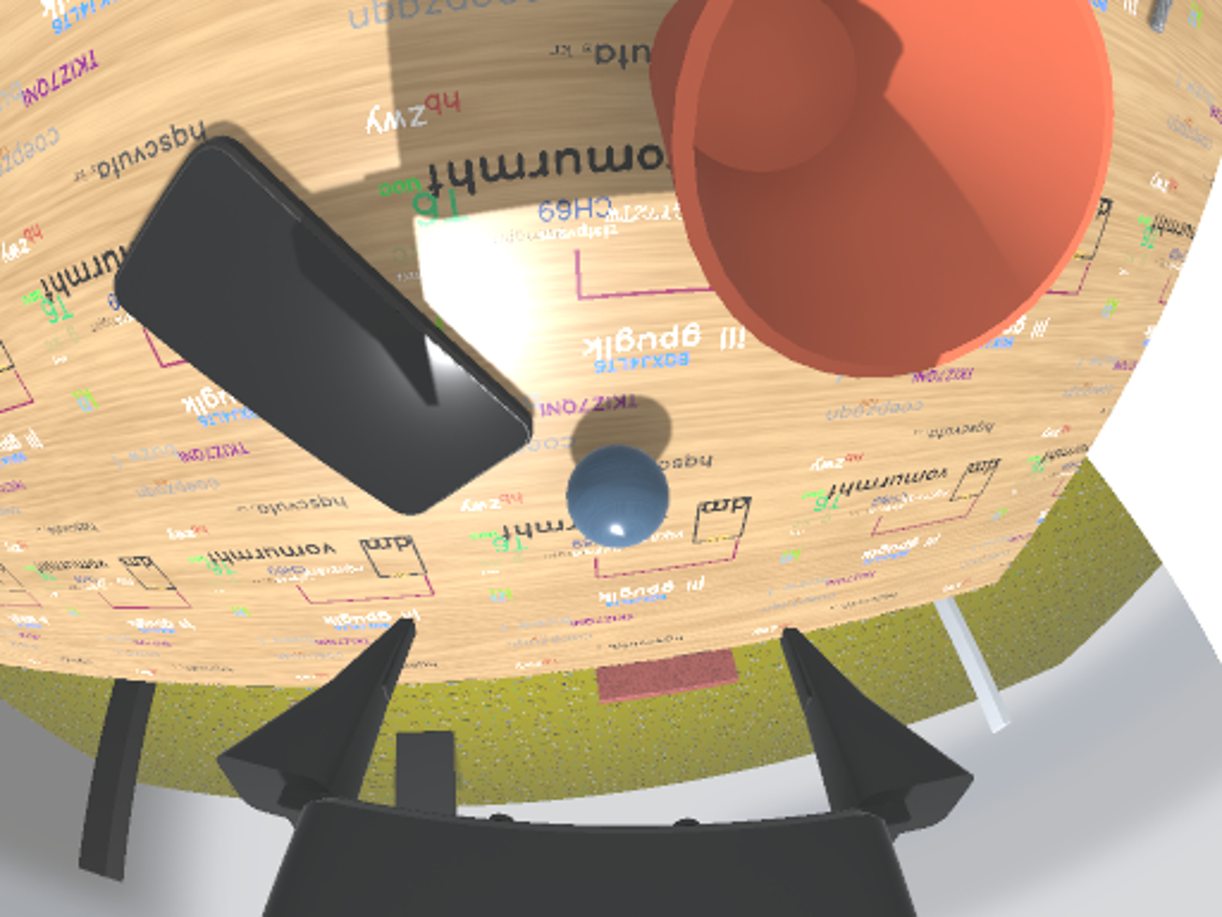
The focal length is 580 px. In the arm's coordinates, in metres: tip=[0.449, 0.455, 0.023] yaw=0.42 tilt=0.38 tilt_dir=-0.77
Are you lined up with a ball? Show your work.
Ball: pixel (616, 495)
Where the gripper would land: (579, 504)
Gap right in the image ≈ 0.013 m
Gap up in the image ≈ 0.006 m
Image right, in the arm's axes = (cos(yaw), sin(yaw)) = (cos(0.42), sin(0.42)) = (0.913, 0.408)
Image up, in the arm's axes = (-sin(yaw), cos(yaw)) = (-0.408, 0.913)
Move = gap right × image right + gap up × image up = 0.013 × (0.913, 0.408) + 0.006 × (-0.408, 0.913) = (0.009, 0.011) m
Goal = tip + move = (0.449, 0.455) + (0.009, 0.011) = (0.458, 0.466) m
Length of the move = √(0.009² + 0.011²) = 0.014 m
Lined up (within 0.02 m)? 0.014 < 0.02, so yes
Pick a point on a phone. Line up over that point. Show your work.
Phone: pixel (313, 335)
Where the gripper would land: (579, 504)
Gap right in the image ≈ -0.080 m
Gap up in the image ≈ 0.064 m
Image right, in the arm's axes = (cos(yaw), sin(yaw)) = (cos(0.42), sin(0.42)) = (0.913, 0.408)
Image up, in the arm's axes = (-sin(yaw), cos(yaw)) = (-0.408, 0.913)
Move = gap right × image right + gap up × image up = -0.080 × (0.913, 0.408) + 0.064 × (-0.408, 0.913) = (-0.099, 0.026) m
Goal = tip + move = (0.449, 0.455) + (-0.099, 0.026) = (0.350, 0.481) m
Length of the move = √((-0.099)² + 0.026²) = 0.102 m
Lined up before moving (within 0.02 m)? 0.102 ≥ 0.02, so no
